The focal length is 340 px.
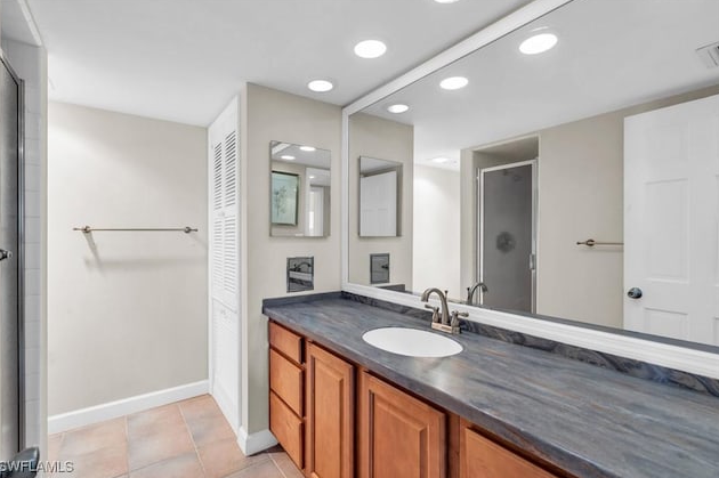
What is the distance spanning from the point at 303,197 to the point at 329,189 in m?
0.21

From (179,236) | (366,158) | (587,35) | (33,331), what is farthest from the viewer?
(179,236)

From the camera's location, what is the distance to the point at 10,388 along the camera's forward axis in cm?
136

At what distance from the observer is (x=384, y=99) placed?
213 centimetres

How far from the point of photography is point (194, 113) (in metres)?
2.57

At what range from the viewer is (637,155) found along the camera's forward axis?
112cm

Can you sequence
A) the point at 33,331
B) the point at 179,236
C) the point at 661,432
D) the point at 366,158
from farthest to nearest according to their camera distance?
1. the point at 179,236
2. the point at 366,158
3. the point at 33,331
4. the point at 661,432

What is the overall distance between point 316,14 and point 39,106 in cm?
131

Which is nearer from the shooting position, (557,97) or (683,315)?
(683,315)

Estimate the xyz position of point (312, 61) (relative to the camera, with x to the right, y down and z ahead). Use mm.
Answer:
(-250, -940, 1811)

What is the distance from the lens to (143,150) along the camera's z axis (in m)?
2.62

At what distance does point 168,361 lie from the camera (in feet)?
8.98

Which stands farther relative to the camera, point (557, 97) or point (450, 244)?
point (450, 244)

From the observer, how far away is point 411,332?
1.70 m

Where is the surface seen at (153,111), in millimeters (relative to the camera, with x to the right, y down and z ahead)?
(-1504, -934, 2505)

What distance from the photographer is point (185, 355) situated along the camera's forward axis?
281 cm

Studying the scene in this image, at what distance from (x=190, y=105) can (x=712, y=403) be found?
295cm

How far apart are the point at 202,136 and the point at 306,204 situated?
126 centimetres

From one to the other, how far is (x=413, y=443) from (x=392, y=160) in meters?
1.61

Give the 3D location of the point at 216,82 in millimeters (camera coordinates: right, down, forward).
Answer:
(-861, -940, 2062)

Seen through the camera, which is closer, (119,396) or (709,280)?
(709,280)

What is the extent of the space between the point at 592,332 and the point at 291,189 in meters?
1.78

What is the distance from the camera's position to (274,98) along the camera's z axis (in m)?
2.16
